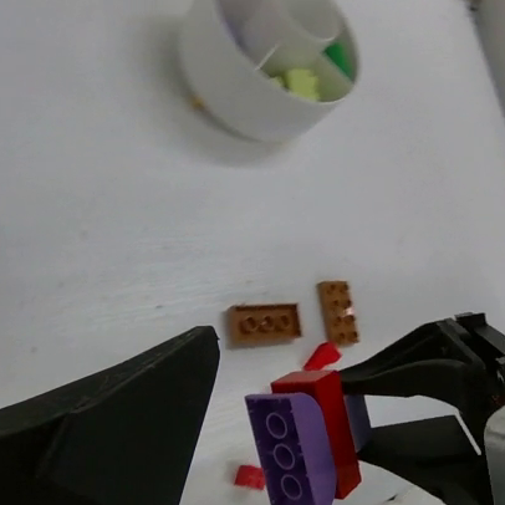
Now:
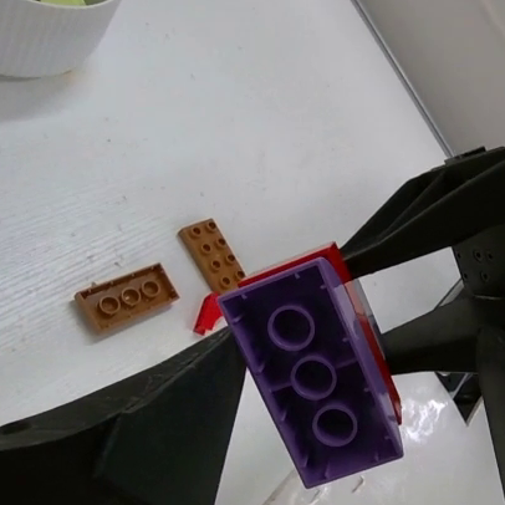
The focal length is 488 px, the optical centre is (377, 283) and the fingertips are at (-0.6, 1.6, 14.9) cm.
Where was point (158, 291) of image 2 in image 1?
[288, 326]
